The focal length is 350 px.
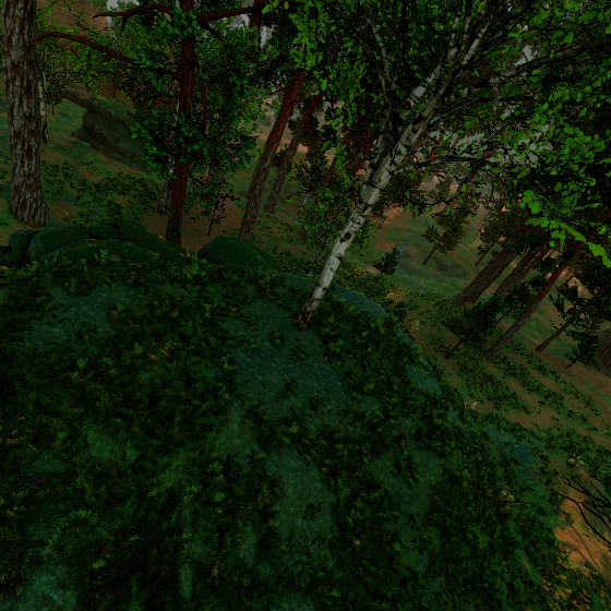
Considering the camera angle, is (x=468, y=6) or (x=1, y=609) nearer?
(x=1, y=609)

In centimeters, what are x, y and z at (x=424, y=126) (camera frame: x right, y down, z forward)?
(258, -390, 799)

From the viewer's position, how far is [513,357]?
31.7 metres

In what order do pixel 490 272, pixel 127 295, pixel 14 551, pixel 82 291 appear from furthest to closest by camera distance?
pixel 490 272, pixel 127 295, pixel 82 291, pixel 14 551

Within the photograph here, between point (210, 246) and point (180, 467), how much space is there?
10928 millimetres

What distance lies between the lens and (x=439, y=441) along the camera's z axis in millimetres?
11215

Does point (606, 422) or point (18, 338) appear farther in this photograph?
point (606, 422)

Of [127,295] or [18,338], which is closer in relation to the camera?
[18,338]

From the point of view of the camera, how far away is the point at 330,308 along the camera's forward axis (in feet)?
42.4

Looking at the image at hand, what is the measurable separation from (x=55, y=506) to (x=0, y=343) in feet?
12.3

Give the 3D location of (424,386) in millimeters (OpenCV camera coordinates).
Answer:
(4282, 2980, 12736)

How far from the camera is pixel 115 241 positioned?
1288cm

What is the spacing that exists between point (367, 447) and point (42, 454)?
24.0ft

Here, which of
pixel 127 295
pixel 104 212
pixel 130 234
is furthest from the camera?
pixel 104 212

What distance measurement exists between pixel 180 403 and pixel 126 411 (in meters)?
1.09

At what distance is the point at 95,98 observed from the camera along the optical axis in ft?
113

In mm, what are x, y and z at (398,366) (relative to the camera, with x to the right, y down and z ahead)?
(3226, 2157, 12306)

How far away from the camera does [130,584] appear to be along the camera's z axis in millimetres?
5361

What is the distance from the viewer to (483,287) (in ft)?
118

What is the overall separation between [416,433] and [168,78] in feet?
44.9

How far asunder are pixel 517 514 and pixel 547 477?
3.72 m

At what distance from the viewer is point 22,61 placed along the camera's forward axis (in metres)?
17.1

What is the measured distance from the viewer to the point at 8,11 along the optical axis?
52.3 ft
